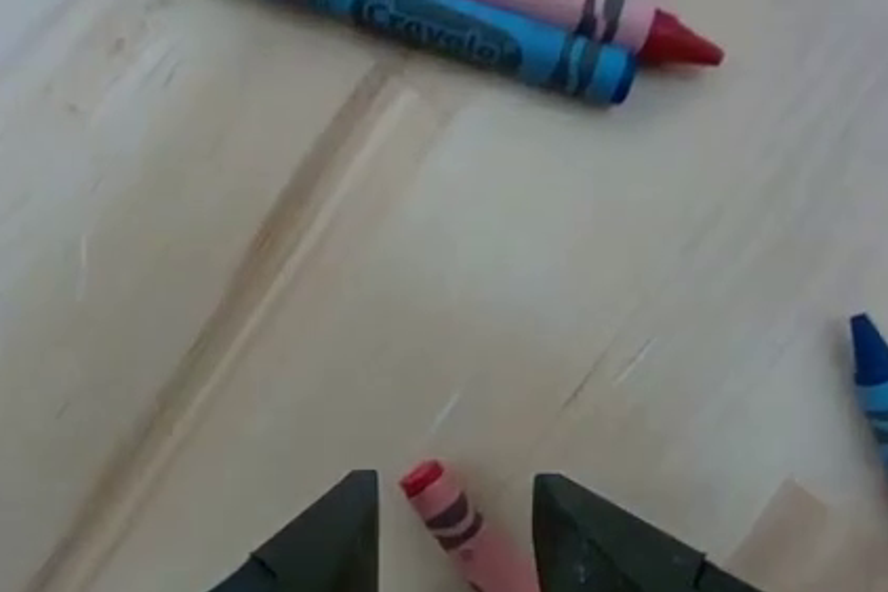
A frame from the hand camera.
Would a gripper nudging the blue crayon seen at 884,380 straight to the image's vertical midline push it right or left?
left
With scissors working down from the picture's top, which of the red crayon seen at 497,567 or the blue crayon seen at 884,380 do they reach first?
the blue crayon
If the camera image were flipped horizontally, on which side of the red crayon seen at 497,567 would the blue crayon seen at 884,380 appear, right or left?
left
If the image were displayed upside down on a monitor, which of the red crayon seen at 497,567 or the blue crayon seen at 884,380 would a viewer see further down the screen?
the blue crayon
